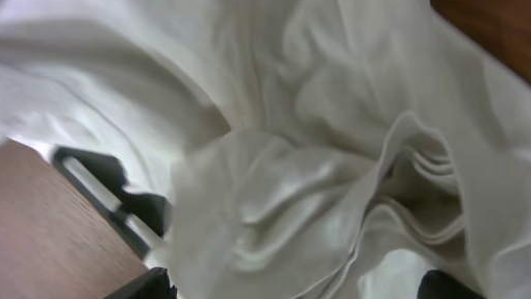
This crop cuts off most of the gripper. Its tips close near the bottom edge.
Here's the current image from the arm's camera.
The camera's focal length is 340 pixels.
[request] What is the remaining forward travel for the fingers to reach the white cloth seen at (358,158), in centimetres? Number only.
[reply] 4.7
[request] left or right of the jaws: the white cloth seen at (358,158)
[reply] right
